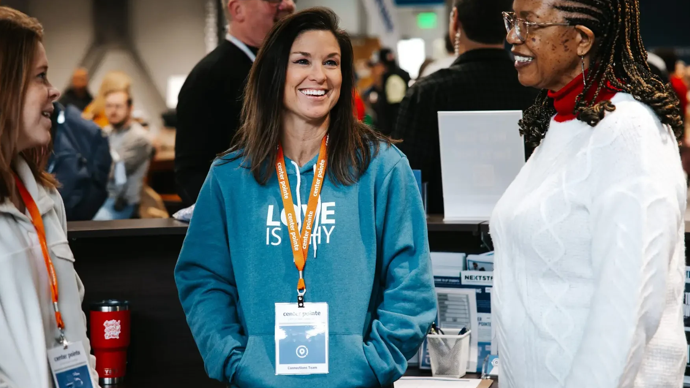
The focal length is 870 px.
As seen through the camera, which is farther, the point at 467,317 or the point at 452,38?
the point at 452,38

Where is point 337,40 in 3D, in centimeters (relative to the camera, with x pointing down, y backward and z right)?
(-42, -236, -2)

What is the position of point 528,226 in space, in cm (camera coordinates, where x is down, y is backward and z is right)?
(7, -184, 39)

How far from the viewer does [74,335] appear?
2012 mm

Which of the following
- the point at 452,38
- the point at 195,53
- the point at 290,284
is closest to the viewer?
the point at 290,284

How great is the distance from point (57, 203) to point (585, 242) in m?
1.25

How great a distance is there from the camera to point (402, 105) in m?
3.84

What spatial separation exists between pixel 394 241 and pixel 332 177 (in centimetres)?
23

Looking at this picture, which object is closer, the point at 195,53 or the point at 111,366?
the point at 111,366

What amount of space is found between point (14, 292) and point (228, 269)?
601mm

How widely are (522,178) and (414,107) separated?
70.9 inches

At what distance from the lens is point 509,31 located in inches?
78.5

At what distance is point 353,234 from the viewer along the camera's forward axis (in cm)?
217

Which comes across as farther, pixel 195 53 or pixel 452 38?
pixel 195 53

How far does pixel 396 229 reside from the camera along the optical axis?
7.29 feet

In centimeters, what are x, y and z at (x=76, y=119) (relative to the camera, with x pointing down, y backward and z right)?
(-44, -507, -158)

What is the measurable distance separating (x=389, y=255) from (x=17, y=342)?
2.99 ft

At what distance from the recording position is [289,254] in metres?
2.16

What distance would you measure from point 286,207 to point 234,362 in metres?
0.41

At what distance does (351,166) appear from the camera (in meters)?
2.23

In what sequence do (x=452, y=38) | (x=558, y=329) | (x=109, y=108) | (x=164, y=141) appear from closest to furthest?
(x=558, y=329), (x=452, y=38), (x=109, y=108), (x=164, y=141)

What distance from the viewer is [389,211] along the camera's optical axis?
2.24 m

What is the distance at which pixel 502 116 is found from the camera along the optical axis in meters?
3.10
